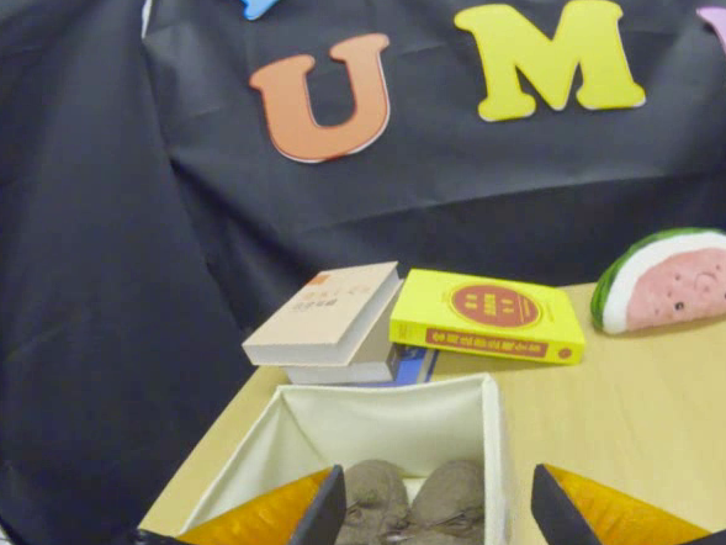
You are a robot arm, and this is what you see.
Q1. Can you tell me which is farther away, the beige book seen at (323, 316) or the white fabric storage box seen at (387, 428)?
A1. beige book

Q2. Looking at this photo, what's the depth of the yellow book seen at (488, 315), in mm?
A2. 522

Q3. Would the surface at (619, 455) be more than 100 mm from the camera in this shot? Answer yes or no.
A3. yes

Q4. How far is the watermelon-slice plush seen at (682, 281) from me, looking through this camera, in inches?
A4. 17.1

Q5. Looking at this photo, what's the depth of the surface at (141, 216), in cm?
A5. 89.3

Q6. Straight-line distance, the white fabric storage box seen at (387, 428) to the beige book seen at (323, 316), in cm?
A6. 31.1

